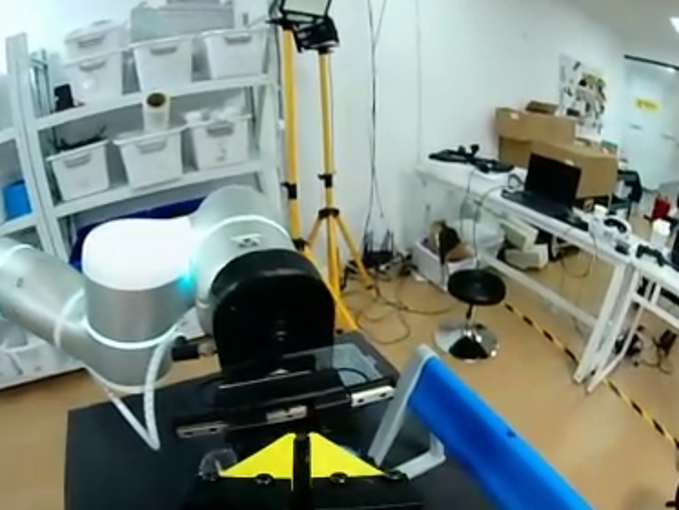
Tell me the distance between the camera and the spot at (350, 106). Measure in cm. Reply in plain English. Seen from the camera, the spot at (350, 106) lies at a depth of 244 cm.
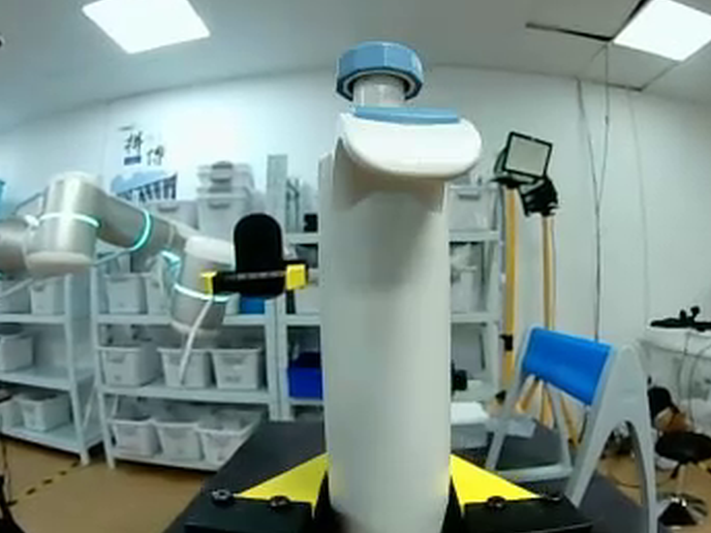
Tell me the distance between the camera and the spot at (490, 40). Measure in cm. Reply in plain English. Seen from the camera, the spot at (490, 40) lies at a depth of 240 cm.
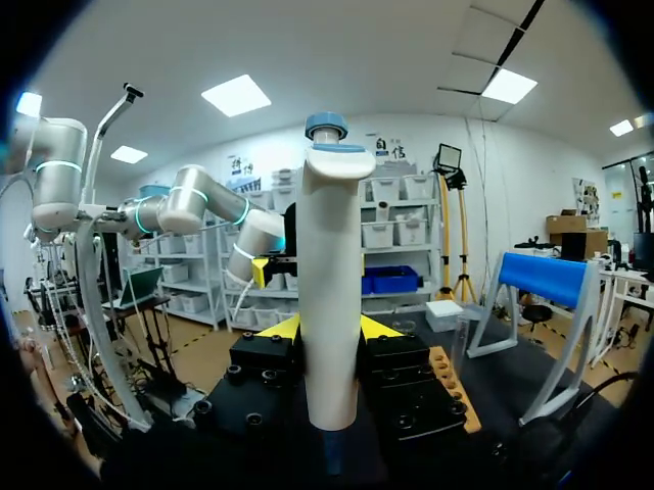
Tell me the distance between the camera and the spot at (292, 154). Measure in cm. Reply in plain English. Seen from the camera, the spot at (292, 154) lies at a depth of 263 cm.
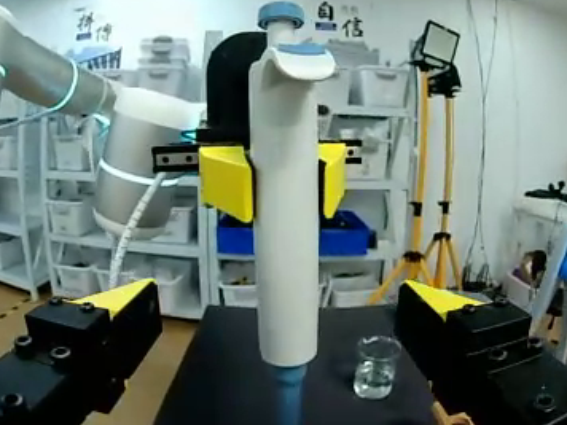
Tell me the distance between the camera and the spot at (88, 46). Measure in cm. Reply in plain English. Seen from the camera, the spot at (88, 46) lies at a depth of 218 cm.
